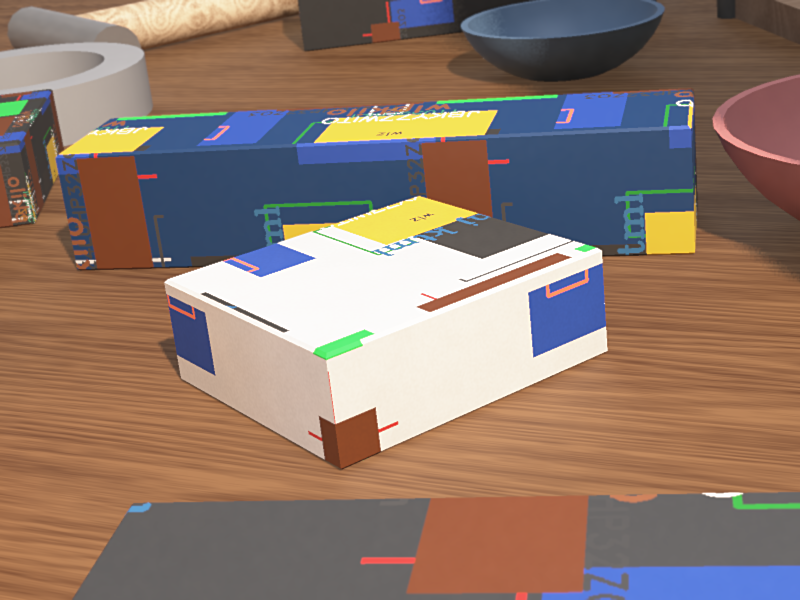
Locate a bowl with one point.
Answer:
(566, 49)

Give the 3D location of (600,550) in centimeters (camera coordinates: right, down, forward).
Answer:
(2.9, 3.6, 20.8)

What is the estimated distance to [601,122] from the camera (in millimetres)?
408

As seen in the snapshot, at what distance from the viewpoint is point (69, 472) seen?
1.060 feet

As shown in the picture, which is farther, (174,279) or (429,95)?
(429,95)

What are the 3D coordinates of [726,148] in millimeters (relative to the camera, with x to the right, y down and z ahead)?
(91, -42, 403)

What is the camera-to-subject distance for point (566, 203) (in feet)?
1.346

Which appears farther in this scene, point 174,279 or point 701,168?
point 701,168

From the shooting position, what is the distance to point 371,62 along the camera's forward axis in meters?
0.694

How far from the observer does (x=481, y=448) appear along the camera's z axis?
1.028ft

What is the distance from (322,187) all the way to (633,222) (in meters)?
0.091

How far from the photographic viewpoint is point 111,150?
436 millimetres

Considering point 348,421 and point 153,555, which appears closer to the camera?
point 153,555

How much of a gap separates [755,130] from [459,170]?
94mm

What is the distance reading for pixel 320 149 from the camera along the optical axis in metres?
0.419

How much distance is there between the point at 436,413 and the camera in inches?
12.70

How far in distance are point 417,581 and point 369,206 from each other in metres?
0.228

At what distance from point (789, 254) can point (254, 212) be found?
0.155m
